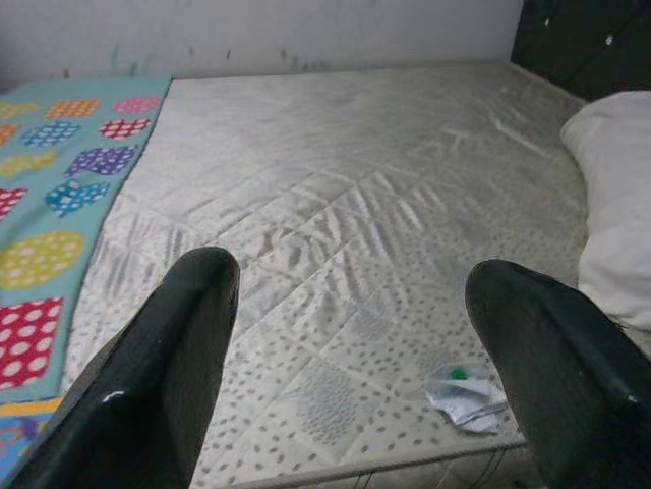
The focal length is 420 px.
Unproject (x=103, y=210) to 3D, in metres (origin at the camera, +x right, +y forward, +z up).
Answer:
(-0.418, 0.772, 0.060)

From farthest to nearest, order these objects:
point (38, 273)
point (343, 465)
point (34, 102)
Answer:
point (34, 102) → point (38, 273) → point (343, 465)

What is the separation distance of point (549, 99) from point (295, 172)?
34.43 inches

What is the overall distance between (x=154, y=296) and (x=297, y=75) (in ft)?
4.741

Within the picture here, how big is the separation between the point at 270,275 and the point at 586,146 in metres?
0.672

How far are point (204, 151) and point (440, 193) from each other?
1.774 feet

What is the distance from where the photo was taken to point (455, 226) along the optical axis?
2.402 ft

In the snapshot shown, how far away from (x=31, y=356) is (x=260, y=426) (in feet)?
1.030

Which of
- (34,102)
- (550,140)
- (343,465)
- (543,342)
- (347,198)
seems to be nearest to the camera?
(543,342)

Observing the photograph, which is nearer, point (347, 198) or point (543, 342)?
point (543, 342)

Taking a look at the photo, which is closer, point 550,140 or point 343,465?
point 343,465

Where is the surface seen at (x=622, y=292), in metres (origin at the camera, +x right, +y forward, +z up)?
(0.403, 0.564, -0.068)

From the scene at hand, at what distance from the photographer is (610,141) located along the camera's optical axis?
0.751m

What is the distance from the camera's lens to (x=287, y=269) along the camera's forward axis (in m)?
0.647

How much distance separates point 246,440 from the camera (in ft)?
1.445

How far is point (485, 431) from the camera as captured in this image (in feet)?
1.446

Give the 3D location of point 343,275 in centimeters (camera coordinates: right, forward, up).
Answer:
(2.4, 63.5, -5.0)

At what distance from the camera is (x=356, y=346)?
1.746 ft

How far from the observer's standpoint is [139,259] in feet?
2.195

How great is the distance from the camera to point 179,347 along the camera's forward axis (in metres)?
0.067

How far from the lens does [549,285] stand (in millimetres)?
82

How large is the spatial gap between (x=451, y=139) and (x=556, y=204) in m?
0.317
